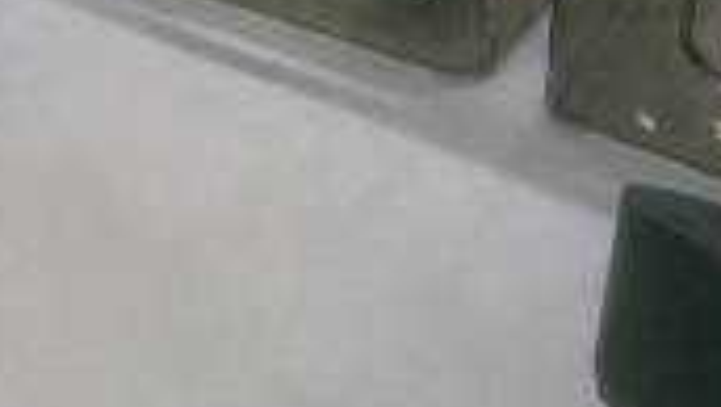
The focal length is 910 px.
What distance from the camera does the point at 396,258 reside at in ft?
0.747

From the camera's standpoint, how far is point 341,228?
0.235 metres

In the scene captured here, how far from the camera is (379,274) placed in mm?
224

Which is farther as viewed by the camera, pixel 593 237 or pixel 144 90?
pixel 144 90

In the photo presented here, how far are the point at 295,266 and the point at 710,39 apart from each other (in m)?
0.106

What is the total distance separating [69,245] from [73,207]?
1.4 centimetres

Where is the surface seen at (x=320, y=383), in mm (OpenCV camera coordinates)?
(-9, 39, 203)

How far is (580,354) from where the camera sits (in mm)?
206

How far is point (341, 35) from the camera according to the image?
11.22 inches

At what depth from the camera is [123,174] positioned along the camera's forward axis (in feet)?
0.834

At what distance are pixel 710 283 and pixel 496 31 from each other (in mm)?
183

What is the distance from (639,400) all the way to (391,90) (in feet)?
0.599

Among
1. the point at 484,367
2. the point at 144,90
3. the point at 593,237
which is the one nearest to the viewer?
the point at 484,367

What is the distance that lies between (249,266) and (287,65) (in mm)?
82

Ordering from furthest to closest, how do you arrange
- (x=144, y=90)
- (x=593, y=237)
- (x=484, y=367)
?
(x=144, y=90)
(x=593, y=237)
(x=484, y=367)

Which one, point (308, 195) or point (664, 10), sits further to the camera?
point (308, 195)

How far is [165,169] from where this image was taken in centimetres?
25.4

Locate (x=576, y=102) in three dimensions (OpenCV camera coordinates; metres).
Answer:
(0.054, -0.026, 0.250)

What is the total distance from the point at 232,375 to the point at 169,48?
0.433ft

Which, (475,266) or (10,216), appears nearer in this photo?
(475,266)

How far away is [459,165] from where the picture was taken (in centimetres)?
24.8

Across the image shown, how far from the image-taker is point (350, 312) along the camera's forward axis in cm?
21.6

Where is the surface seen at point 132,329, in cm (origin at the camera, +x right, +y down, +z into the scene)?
(-5.5, 3.0, 21.5)
